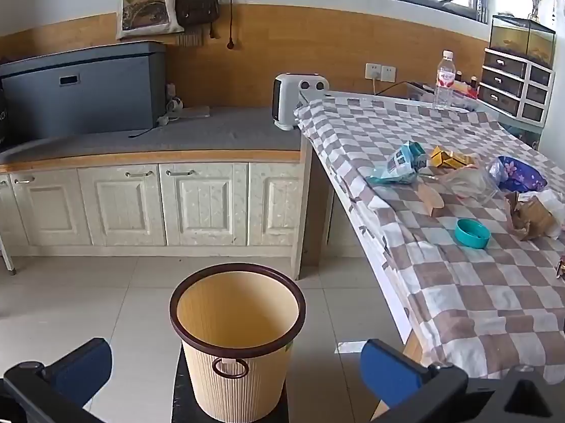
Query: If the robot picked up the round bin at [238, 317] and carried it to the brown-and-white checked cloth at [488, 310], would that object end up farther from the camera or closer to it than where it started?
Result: Closer
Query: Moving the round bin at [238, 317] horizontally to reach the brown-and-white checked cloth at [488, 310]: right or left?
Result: Right
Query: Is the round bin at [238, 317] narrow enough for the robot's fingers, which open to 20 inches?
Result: Yes
